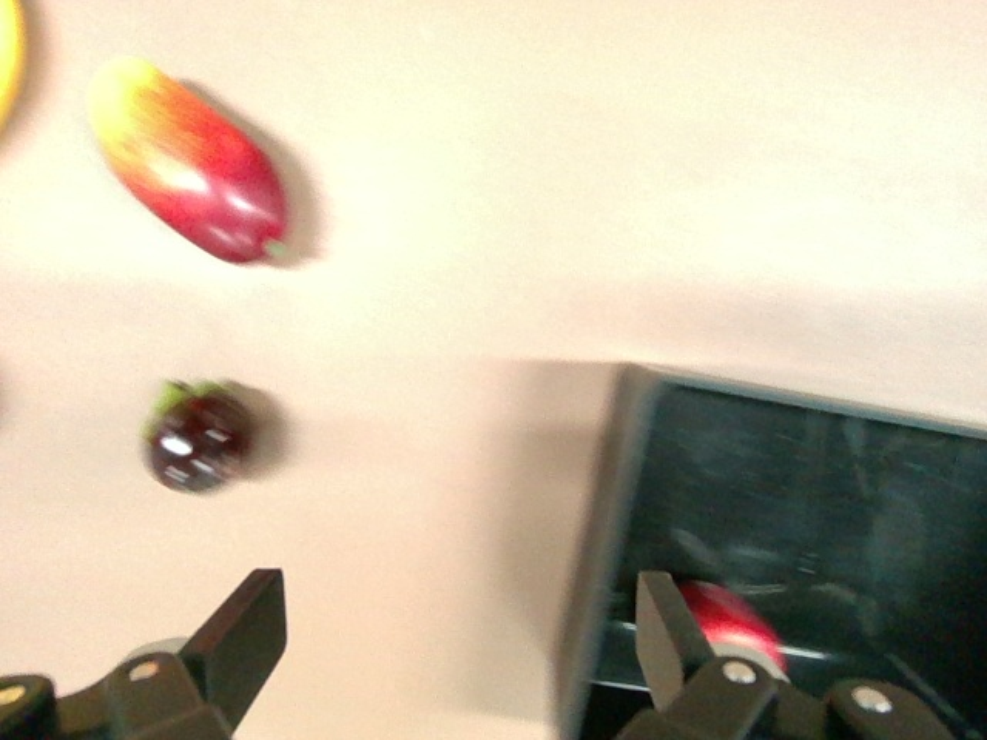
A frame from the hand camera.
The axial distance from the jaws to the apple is 16.5 cm.
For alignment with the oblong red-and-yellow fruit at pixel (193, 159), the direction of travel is left.
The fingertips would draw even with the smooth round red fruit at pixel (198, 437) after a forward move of 16.6 cm.
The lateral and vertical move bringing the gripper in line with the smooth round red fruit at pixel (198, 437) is 15.6 cm left and 1.4 cm up.
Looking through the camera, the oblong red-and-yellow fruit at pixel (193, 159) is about 29.5 cm away.
